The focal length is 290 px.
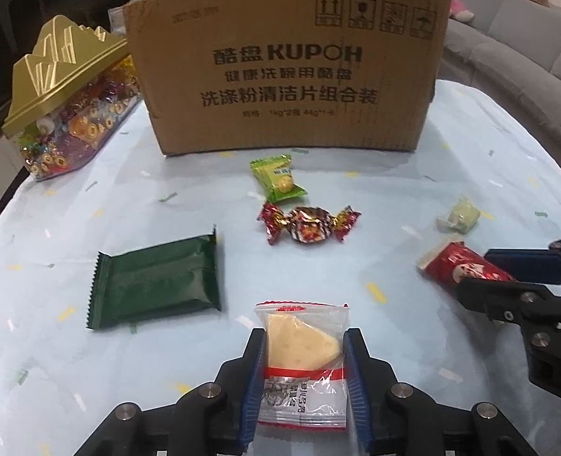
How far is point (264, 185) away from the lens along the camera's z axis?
20.0cm

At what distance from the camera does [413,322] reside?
5.30 inches

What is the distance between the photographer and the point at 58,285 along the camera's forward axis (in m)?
0.168

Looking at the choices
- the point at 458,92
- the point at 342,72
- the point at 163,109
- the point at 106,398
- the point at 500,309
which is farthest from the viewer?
the point at 458,92

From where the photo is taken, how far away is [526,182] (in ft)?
0.677

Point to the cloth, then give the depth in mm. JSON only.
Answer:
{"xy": [472, 171], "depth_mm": 215}

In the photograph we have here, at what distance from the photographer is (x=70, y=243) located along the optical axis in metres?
0.194

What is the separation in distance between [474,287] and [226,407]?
0.122 m

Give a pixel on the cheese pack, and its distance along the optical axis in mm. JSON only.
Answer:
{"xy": [304, 363], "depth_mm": 105}

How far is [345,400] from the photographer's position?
3.75 inches

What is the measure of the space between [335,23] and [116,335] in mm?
236

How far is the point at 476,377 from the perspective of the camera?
0.109m

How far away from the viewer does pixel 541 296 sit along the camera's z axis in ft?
0.251

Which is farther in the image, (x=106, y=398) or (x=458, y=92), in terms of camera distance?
(x=458, y=92)

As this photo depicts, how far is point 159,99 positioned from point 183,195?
8.3 centimetres

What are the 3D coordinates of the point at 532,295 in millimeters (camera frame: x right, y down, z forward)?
(100, 23, 80)

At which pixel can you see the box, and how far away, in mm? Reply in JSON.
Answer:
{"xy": [285, 68], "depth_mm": 184}

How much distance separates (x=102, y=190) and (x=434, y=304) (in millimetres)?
281

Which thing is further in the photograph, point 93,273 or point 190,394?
point 93,273

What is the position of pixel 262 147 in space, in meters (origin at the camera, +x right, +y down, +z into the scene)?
(-0.016, -0.070, 0.241)
